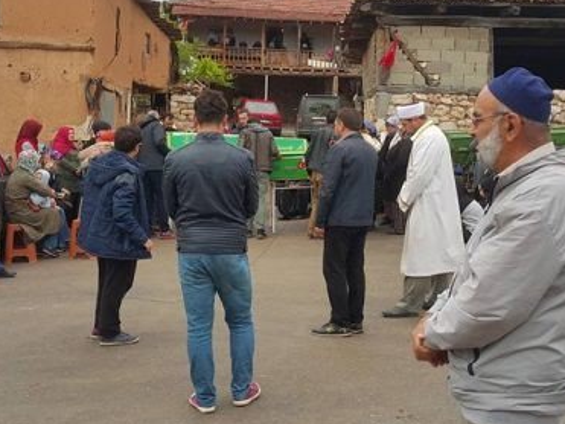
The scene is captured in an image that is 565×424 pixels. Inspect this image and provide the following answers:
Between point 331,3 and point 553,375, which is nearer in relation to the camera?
point 553,375

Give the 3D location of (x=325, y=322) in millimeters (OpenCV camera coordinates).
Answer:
(364, 944, 6747)

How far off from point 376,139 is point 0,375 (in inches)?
331

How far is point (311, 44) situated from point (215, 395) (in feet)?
112

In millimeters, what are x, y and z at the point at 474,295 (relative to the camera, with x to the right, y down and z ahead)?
(539, 232, 2217)

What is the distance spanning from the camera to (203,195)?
4.47m

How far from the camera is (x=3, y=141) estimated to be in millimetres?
14035

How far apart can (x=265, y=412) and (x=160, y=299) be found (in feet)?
10.7

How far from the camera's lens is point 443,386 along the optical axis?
5.05 m

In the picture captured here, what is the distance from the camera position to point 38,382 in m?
5.24

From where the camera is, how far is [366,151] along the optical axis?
626cm

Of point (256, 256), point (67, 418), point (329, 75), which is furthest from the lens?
point (329, 75)

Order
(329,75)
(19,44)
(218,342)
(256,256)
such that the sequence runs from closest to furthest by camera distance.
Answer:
(218,342) < (256,256) < (19,44) < (329,75)

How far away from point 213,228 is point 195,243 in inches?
5.3

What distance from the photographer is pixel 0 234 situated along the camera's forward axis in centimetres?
1001

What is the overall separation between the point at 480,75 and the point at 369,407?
1299 centimetres

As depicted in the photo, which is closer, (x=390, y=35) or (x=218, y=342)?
(x=218, y=342)

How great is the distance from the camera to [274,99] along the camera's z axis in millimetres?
38096

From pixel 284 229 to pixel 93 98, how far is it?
15.2 feet

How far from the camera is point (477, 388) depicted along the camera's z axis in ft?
7.54

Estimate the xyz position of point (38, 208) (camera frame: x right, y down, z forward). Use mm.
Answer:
(-3146, -50, 10022)

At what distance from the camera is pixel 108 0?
15.6m

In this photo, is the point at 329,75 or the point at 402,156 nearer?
the point at 402,156
